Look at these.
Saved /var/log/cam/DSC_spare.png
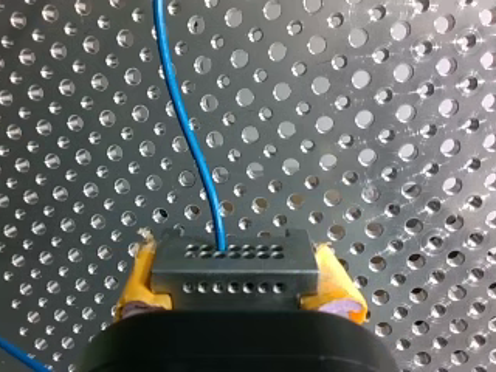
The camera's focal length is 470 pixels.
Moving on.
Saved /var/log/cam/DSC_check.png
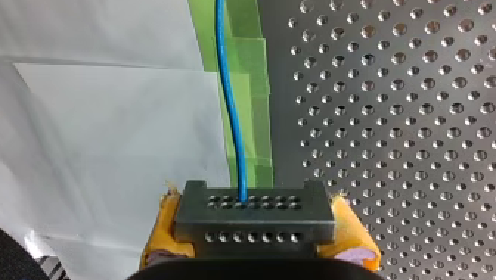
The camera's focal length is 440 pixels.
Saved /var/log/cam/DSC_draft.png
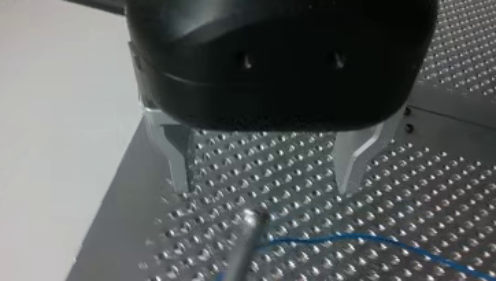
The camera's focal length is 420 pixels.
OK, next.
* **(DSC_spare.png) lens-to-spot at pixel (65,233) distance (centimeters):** 28.5
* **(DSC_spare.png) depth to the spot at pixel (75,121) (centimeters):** 27.0
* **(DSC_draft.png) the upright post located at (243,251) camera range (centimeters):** 18.9
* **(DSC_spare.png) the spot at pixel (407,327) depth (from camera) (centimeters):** 26.9
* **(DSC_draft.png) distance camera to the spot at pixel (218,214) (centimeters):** 35.4
